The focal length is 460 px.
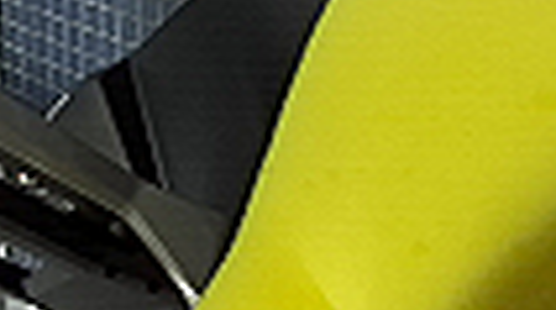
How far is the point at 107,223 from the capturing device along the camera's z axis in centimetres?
34.2

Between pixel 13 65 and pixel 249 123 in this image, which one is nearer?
pixel 249 123

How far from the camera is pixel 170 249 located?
12.98 inches

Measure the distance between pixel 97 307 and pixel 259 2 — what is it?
278mm

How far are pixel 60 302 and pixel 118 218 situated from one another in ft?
0.284

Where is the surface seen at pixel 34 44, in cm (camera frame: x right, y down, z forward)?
(-53.4, -24.3, 107.9)

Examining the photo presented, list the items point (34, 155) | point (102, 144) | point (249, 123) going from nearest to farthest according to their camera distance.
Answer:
1. point (34, 155)
2. point (249, 123)
3. point (102, 144)

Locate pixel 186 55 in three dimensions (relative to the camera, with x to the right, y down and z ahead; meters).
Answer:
(-0.096, -0.106, 0.502)

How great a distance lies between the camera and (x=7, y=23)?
112.0 centimetres

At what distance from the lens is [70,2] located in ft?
3.186

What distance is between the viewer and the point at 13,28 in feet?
3.651

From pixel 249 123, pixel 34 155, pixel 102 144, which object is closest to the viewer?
pixel 34 155

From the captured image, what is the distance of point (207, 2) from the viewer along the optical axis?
45.0 centimetres

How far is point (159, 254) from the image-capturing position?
0.328 metres

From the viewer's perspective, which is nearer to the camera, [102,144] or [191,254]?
[191,254]

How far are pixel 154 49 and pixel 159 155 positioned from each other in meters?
0.120

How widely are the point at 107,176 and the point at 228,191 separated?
0.155 m

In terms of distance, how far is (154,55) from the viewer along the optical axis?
1.784ft

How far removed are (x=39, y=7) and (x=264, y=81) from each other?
83.0cm

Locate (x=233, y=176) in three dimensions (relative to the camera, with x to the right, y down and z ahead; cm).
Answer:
(-4.4, 2.1, 47.2)

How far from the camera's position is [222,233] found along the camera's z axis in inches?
14.15

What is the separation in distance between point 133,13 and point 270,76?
0.566 metres
